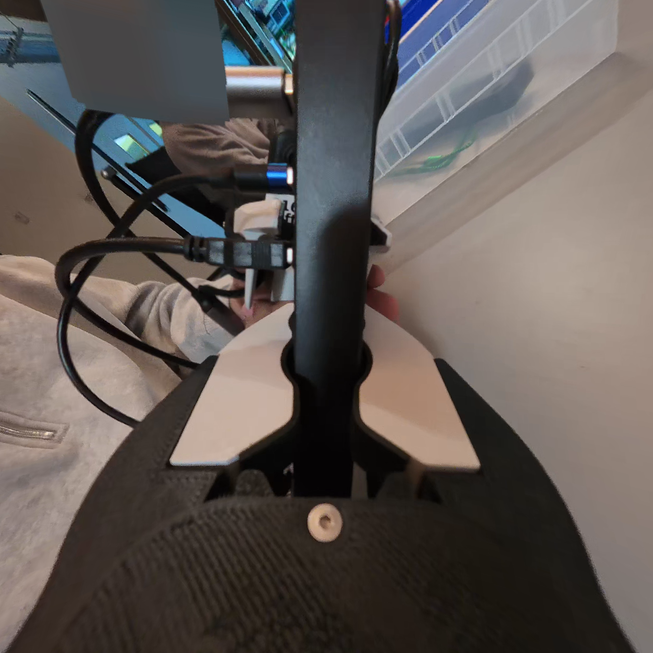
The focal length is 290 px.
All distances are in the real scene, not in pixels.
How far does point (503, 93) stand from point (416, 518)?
0.35 metres

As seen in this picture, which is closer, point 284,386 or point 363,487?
point 284,386

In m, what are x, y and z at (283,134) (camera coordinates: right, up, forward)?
(-0.035, 0.157, 0.233)

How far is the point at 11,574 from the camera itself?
18.1 centimetres

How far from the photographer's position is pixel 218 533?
0.162 ft

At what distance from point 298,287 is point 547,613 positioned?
75mm

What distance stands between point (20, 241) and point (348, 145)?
5.46 meters

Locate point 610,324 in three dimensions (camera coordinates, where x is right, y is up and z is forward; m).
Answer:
(0.139, 0.002, 0.142)

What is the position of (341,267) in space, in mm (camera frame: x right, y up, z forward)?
(4, 16, 77)

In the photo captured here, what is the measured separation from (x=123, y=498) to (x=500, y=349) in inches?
7.23

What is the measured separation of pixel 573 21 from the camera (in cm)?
22.7

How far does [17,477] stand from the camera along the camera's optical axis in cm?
21.3

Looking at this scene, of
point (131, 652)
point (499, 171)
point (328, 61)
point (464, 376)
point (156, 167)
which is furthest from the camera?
point (156, 167)

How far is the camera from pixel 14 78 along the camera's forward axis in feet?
9.91

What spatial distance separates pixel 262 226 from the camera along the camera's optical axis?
13.8 cm

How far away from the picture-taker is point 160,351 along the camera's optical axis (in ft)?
0.91

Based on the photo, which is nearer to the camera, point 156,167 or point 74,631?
point 74,631

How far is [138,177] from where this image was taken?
1.03 meters

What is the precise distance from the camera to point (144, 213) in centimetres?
352.8

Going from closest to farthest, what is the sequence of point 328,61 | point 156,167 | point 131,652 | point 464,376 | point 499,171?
point 131,652, point 328,61, point 464,376, point 499,171, point 156,167

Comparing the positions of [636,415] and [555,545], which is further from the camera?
[636,415]

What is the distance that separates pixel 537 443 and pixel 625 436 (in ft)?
0.10
